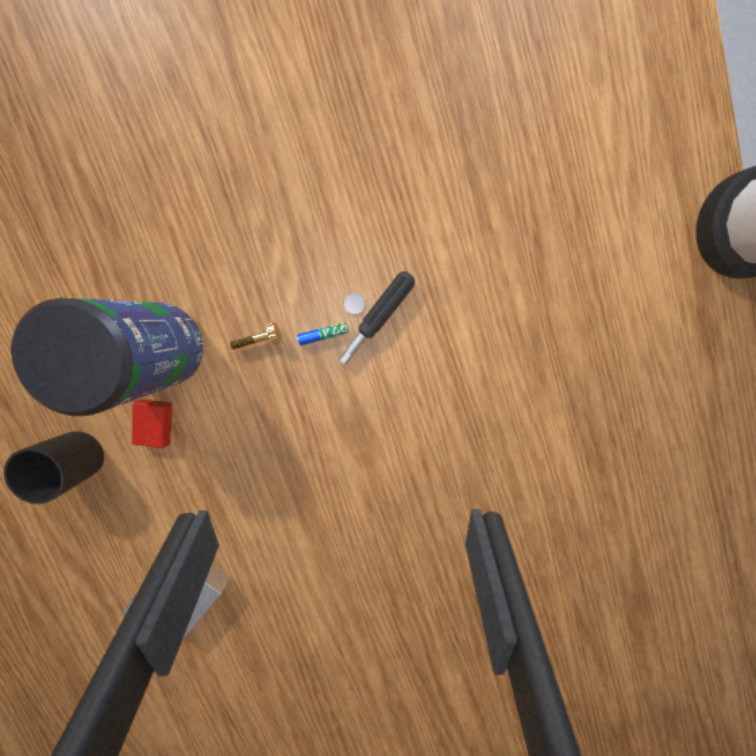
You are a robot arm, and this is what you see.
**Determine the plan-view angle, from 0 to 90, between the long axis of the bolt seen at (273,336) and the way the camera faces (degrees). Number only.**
77

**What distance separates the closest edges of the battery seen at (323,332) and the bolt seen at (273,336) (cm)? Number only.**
1.4

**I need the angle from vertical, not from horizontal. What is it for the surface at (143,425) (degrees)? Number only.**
90

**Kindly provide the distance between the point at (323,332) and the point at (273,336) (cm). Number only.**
4.2

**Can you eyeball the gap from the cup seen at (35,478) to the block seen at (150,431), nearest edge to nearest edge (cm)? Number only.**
3.6

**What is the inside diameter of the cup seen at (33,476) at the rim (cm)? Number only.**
4.4

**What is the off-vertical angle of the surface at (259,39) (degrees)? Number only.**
90

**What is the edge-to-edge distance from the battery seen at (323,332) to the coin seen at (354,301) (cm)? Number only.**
0.9

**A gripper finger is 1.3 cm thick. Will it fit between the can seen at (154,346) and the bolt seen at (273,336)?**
yes

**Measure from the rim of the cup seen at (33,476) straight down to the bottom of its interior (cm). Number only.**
4.4

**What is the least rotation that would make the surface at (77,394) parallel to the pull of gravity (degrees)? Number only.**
90

